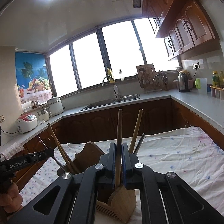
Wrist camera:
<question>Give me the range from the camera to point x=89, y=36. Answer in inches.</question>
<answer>67.3 in</answer>
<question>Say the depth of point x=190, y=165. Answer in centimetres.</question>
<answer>23.3 cm</answer>
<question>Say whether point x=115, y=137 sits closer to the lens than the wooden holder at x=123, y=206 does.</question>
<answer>nope</answer>
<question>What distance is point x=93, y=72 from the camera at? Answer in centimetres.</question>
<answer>191.5 cm</answer>
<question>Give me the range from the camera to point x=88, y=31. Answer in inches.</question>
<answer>64.4 in</answer>
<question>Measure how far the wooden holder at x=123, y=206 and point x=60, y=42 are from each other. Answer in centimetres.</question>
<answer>266.0 cm</answer>
